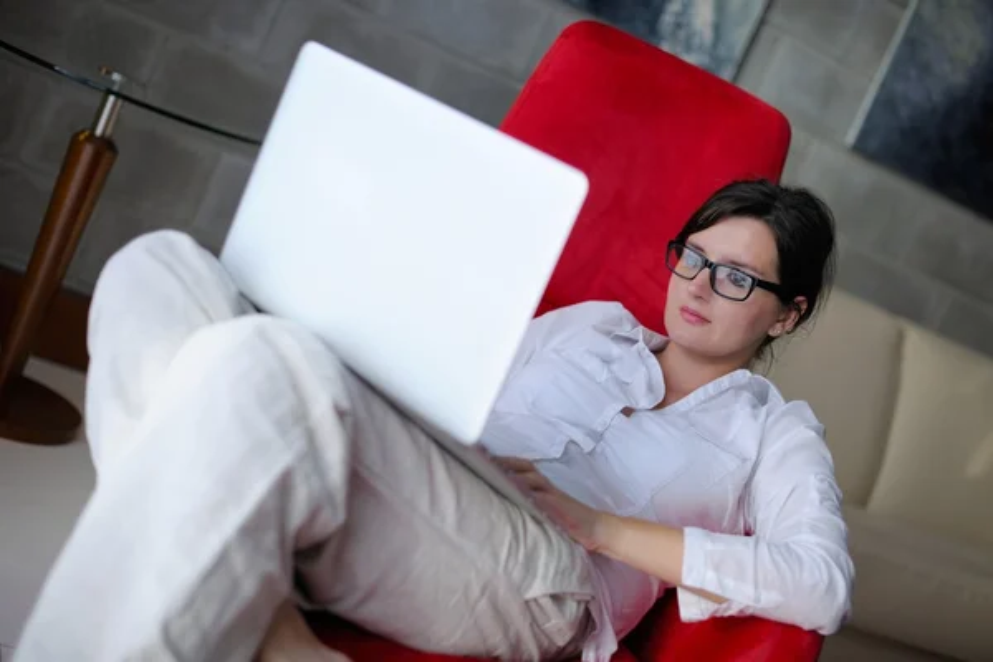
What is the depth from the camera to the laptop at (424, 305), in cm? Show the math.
Edge pixels: (309, 42), (533, 511)
Physical span across the view ≈ 40.2 cm
Span in the image = √((533 − 309)² + (511 − 42)²) = 520 px
Focal length ≈ 1120 px
Depth = focal length × physical span ÷ span in the image = 1120 × 40.2 ÷ 520 = 86.6 cm
